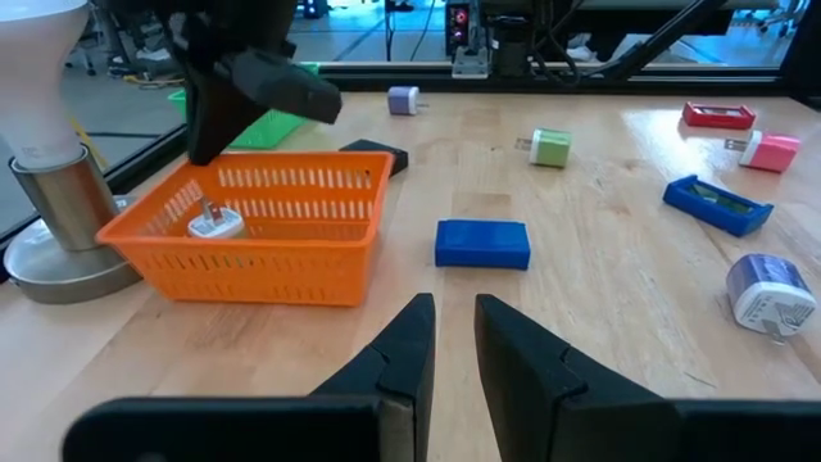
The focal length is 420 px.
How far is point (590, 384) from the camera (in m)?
0.062
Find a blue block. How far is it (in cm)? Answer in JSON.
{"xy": [485, 244], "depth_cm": 27.5}
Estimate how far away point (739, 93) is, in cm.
54.4
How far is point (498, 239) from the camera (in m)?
0.278
